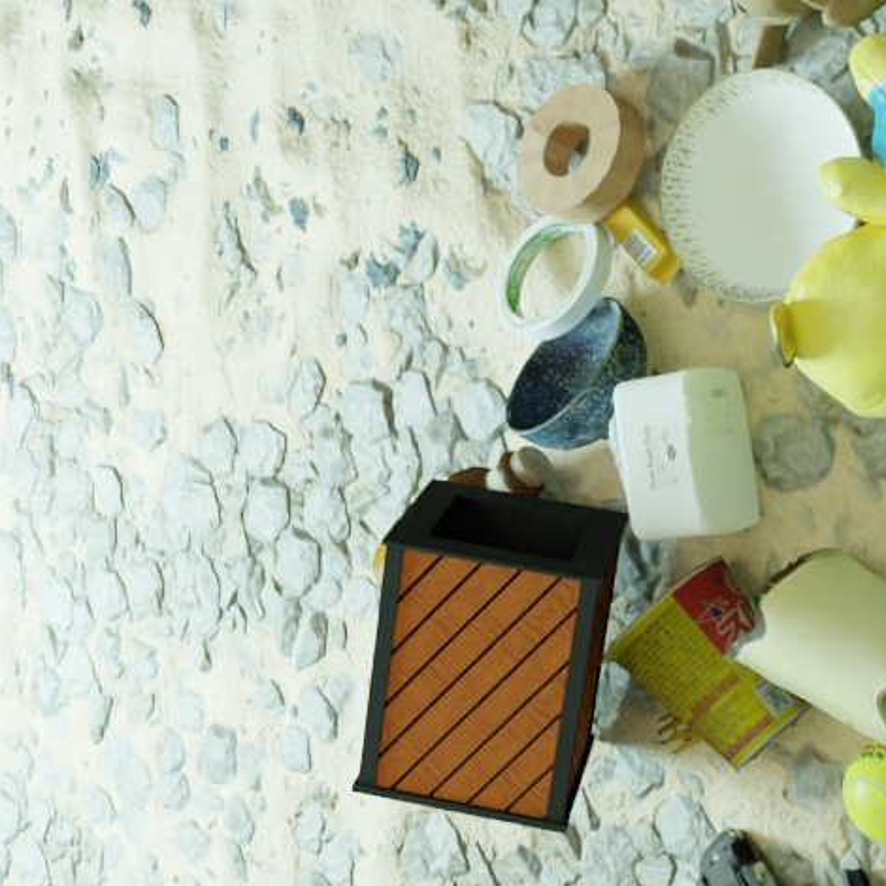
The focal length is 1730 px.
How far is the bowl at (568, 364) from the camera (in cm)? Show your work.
Opposite edges: (624, 306), (534, 446)
Actual size ≈ 11.3 cm
Size in pixels = √((624 - 534)² + (446 - 306)²) = 166 px
Distance from the camera = focal length × actual size / size in pixels = 1730 × 11.3 / 166 = 117.8 cm
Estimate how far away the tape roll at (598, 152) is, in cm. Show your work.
Opposite edges: (581, 83), (581, 223)
Actual size ≈ 9.5 cm
Size in pixels = 223 - 83 = 140 px
Distance from the camera = focal length × actual size / size in pixels = 1730 × 9.5 / 140 = 117.4 cm
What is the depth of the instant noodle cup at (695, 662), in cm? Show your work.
Opposite edges: (659, 600), (761, 751)
Actual size ≈ 11.7 cm
Size in pixels = √((761 - 659)² + (751 - 600)²) = 182 px
Distance from the camera = focal length × actual size / size in pixels = 1730 × 11.7 / 182 = 111.2 cm
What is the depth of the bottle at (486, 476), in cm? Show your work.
Opposite edges: (373, 551), (549, 466)
Actual size ≈ 14.1 cm
Size in pixels = √((549 - 373)² + (551 - 466)²) = 195 px
Distance from the camera = focal length × actual size / size in pixels = 1730 × 14.1 / 195 = 125.1 cm
